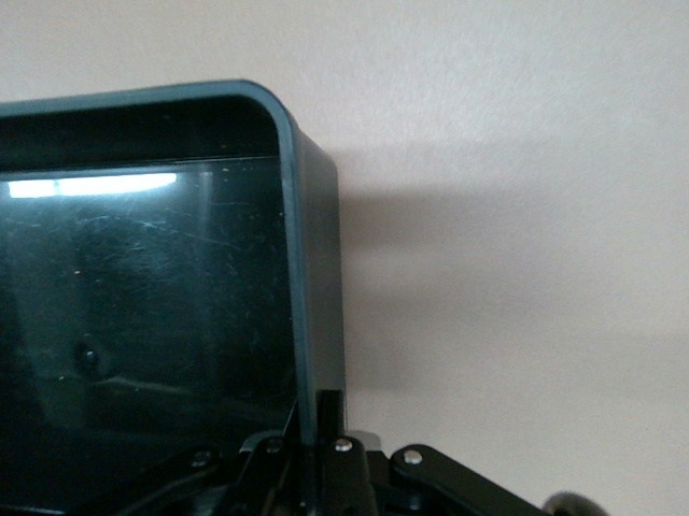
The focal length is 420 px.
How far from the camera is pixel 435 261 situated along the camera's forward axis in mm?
218

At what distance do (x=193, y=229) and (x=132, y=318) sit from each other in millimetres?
70

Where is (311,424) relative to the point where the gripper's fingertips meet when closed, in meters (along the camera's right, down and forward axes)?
(0.000, -0.010, -0.039)

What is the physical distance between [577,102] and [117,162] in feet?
0.754

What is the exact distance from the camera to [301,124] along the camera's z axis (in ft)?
0.692

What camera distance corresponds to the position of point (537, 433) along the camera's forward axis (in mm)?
232

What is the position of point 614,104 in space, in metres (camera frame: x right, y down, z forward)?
(0.124, -0.072, 0.191)

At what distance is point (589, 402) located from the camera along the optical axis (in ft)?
0.735

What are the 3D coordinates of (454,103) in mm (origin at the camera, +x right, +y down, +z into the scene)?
(52, -75, 200)

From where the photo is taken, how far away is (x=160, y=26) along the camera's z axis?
0.209 meters

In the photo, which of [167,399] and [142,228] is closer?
[142,228]

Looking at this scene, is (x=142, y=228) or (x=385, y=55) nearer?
(x=385, y=55)

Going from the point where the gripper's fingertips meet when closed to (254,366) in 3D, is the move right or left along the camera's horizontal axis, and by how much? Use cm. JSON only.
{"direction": "left", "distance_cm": 4.3}

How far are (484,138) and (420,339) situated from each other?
0.109 m

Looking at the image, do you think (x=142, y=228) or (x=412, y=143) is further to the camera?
(x=142, y=228)

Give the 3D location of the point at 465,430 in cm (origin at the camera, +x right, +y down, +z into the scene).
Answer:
(6.8, 9.8, 23.7)

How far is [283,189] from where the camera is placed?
0.374ft

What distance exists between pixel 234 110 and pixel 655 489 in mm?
289

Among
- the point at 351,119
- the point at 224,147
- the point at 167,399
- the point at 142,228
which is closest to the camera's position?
the point at 224,147

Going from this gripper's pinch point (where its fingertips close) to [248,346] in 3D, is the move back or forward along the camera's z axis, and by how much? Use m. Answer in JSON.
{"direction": "forward", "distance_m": 0.075}

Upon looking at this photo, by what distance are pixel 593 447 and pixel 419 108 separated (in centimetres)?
20.8

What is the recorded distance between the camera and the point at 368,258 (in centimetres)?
22.2

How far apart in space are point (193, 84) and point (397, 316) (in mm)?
158

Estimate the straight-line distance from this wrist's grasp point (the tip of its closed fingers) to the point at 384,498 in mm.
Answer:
61

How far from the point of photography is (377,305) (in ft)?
0.744

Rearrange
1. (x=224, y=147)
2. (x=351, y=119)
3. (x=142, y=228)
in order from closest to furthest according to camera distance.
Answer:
(x=224, y=147) → (x=351, y=119) → (x=142, y=228)

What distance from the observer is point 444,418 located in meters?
0.237
